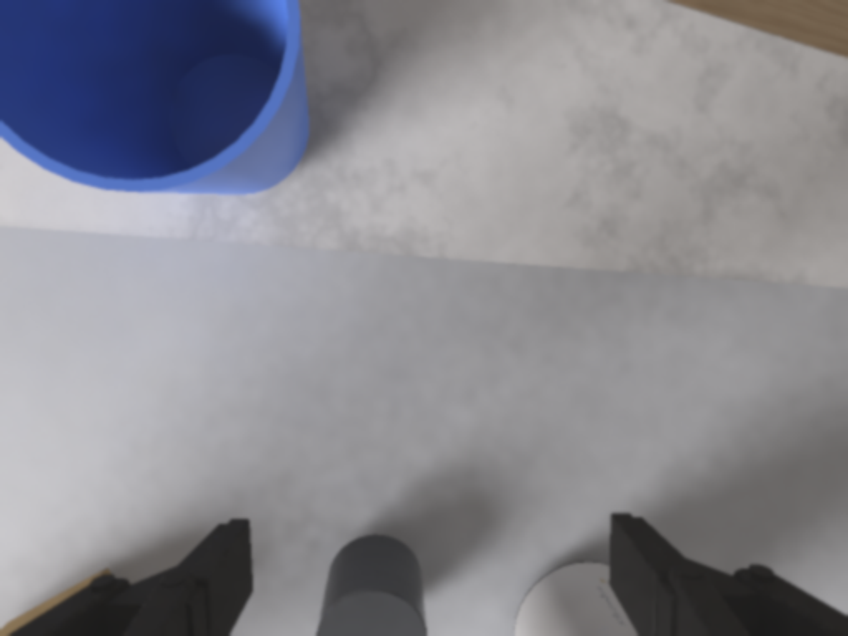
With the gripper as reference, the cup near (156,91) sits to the left.
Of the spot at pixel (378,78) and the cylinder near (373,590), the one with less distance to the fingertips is the cylinder near (373,590).
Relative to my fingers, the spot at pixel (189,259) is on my left.
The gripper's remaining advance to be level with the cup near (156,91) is 7.6 centimeters.
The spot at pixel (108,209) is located 19.1 centimeters from the end effector's fingertips.
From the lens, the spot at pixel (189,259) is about 22.3 centimeters away.
